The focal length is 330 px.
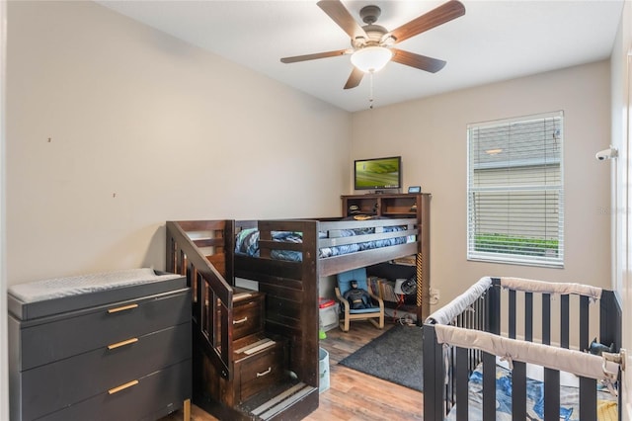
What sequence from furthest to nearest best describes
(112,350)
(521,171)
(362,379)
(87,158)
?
(521,171)
(362,379)
(87,158)
(112,350)

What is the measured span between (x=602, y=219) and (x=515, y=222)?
0.65 meters

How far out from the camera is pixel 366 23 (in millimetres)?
2129

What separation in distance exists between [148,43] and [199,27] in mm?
375

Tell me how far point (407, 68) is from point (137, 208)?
8.08 ft

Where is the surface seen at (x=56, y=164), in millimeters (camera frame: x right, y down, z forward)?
(-1481, -262, 1902)

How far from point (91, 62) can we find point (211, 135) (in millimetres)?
917

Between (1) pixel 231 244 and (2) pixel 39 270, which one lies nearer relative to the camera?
(2) pixel 39 270

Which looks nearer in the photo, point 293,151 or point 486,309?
point 486,309

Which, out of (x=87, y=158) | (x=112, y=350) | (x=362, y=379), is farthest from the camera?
(x=362, y=379)

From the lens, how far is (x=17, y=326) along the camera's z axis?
1427 millimetres

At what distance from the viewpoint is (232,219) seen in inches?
110

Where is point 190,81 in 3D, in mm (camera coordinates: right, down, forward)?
(-971, -994, 2568)

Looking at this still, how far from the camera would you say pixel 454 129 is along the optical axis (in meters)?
3.58

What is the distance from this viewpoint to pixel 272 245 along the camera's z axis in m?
2.40

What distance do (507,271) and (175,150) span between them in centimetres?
320

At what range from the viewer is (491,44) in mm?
2541

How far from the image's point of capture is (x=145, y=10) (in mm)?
2129

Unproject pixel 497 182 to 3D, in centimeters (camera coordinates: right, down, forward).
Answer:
(184, -29, 338)

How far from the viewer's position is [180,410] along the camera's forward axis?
2.13m

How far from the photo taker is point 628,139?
0.77 metres

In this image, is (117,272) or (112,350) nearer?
(112,350)

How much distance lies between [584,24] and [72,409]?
375 centimetres
